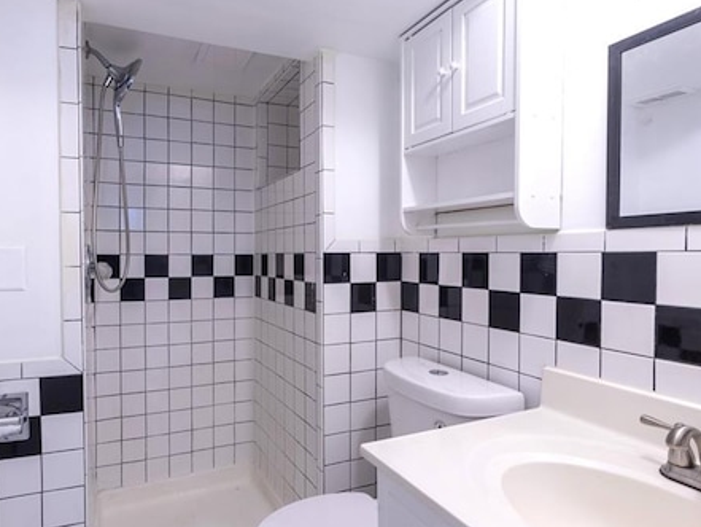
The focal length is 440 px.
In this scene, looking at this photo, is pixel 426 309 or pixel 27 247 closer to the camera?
pixel 27 247

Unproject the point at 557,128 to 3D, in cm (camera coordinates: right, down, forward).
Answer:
(53, -35, 124)

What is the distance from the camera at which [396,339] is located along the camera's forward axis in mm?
1798

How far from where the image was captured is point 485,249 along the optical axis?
4.68 ft

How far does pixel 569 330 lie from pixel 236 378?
1.73 meters

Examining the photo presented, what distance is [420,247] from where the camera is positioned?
1.67m

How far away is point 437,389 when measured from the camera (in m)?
1.31

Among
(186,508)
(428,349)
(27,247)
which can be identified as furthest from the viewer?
(186,508)

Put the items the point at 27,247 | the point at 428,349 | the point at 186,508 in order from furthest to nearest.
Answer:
the point at 186,508 → the point at 428,349 → the point at 27,247

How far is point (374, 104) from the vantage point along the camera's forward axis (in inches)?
69.6

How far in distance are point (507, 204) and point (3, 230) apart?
1439 millimetres

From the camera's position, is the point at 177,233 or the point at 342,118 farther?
the point at 177,233

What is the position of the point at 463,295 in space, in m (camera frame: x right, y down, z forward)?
(0.36, 0.11, 1.50)

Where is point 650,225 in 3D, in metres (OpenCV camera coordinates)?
(0.65, -0.08, 1.05)

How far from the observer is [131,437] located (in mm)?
2103

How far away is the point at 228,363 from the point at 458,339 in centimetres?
135

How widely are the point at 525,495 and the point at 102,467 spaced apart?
6.61ft

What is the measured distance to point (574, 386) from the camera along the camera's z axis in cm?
116

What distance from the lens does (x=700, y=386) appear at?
97cm

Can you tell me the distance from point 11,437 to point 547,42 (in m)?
1.81

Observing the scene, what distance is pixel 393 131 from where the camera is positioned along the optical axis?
1803 mm

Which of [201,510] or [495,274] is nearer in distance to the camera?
[495,274]

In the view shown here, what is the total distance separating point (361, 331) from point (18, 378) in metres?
1.14
